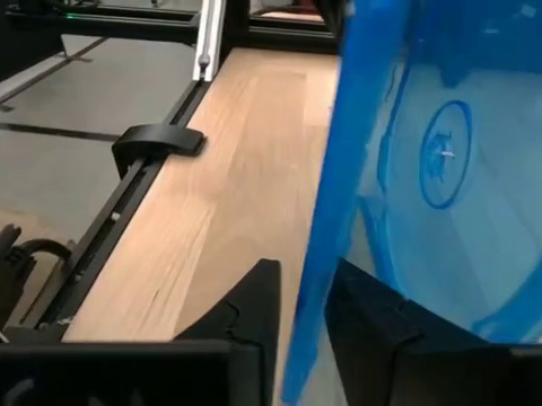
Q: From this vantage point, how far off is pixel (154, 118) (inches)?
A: 77.0
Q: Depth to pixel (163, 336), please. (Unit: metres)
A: 0.150
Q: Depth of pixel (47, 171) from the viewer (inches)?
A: 61.5
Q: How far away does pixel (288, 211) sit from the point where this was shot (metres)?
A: 0.215
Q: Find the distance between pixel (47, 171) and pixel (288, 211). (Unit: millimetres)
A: 1668
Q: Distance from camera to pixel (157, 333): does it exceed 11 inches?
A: no
